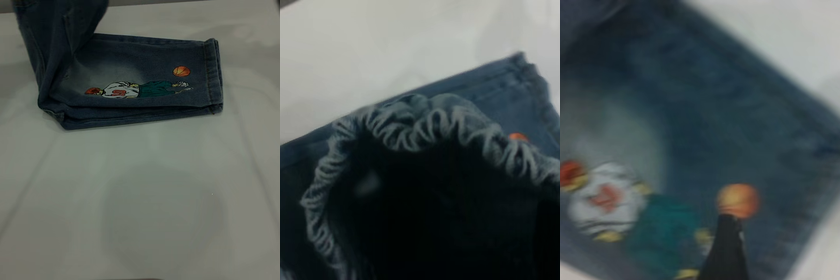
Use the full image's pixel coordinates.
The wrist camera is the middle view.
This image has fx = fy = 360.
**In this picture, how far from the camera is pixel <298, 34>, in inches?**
12.3 in

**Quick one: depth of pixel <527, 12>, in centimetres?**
40.0 cm

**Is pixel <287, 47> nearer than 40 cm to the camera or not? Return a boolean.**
True

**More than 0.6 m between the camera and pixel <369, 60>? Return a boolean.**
False

